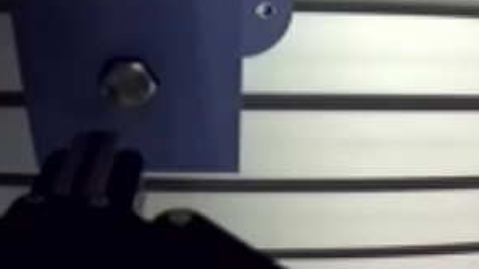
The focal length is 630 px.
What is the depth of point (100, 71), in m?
0.20
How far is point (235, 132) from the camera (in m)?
0.21
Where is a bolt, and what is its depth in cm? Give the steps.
Pixel: (128, 81)
Endpoints: (100, 83), (156, 83)
Apparent span = 156 - 100 = 56 px
Physical span ≈ 1.8 cm
Distance from the camera = focal length × physical span / apparent span = 630 × 1.8 / 56 = 20.2 cm
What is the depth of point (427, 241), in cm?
33.6
